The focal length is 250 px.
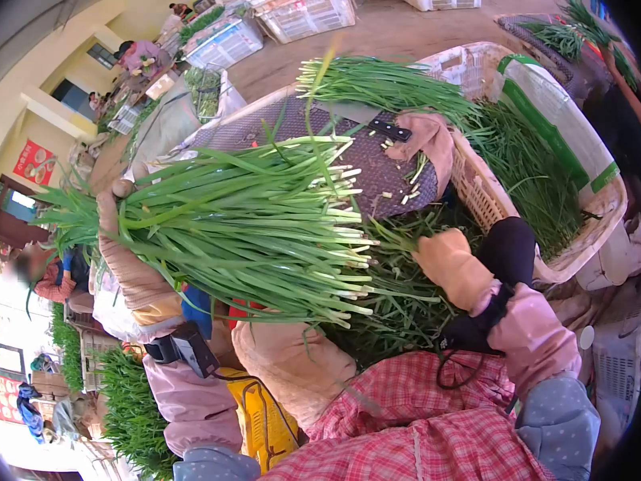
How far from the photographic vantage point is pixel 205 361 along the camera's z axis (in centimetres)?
22.7

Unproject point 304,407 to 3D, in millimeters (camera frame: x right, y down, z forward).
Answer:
(-23, 309, 380)

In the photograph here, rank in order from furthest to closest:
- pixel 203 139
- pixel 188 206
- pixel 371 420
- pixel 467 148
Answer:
pixel 203 139
pixel 467 148
pixel 371 420
pixel 188 206

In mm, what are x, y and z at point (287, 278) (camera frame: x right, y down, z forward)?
(-36, 41, 268)

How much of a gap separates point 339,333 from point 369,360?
111 mm

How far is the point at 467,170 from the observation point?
513 millimetres

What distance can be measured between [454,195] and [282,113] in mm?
559

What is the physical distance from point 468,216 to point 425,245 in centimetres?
39.8

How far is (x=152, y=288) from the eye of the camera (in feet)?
0.681

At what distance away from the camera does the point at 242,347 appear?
41.3 centimetres

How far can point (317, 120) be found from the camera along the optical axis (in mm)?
576

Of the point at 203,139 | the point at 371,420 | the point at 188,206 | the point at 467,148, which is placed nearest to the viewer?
the point at 188,206

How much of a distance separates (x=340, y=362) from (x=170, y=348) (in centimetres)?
32.6

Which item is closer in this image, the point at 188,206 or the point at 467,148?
the point at 188,206

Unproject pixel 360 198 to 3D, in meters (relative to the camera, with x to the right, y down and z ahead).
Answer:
(0.079, -0.082, 0.475)

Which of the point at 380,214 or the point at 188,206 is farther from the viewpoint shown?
the point at 380,214

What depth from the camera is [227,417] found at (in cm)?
24.3

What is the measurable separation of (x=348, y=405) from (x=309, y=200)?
355mm

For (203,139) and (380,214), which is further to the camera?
(203,139)

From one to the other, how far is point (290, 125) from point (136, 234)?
0.509 metres

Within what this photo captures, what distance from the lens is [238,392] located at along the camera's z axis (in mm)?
482

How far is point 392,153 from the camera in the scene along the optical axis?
47.6cm

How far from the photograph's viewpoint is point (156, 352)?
0.698 feet
